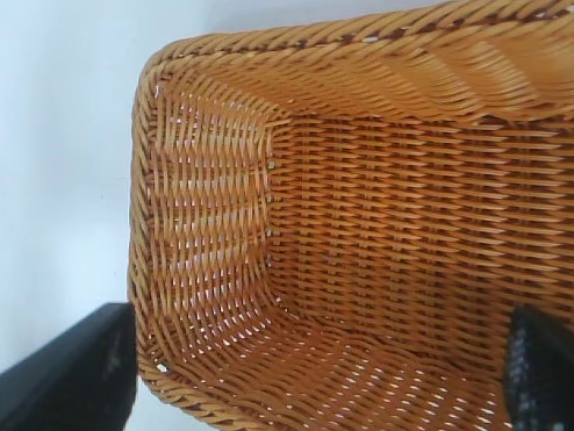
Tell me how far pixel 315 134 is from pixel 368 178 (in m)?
0.044

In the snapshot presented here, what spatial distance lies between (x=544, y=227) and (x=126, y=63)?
340 mm

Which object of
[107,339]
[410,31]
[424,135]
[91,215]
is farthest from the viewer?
[91,215]

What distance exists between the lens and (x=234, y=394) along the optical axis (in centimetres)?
30.3

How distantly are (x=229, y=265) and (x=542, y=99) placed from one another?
0.671 feet

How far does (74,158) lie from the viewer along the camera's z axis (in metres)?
0.532

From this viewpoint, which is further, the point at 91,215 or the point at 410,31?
the point at 91,215

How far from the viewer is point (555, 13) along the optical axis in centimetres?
17.0

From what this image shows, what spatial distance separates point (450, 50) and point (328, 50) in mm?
51

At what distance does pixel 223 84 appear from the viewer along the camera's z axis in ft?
1.044

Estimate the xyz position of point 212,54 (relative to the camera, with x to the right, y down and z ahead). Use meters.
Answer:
(-0.035, -0.076, 0.281)

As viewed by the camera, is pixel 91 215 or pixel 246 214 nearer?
pixel 246 214

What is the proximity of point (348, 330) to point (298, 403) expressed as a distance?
0.208 feet

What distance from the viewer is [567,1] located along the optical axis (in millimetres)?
168

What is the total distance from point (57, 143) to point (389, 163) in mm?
358

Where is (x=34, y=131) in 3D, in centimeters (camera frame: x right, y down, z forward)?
(-23.6, -7.9, 57.9)

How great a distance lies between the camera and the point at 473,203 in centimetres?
27.4

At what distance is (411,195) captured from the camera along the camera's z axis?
29.6 cm

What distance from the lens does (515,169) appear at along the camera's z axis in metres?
0.258

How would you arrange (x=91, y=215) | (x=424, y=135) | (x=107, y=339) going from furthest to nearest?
(x=91, y=215) > (x=424, y=135) > (x=107, y=339)

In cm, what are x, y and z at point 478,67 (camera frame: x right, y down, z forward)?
(7.0, -5.4, 21.3)

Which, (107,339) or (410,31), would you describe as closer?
(107,339)

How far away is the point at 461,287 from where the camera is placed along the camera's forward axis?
0.923ft
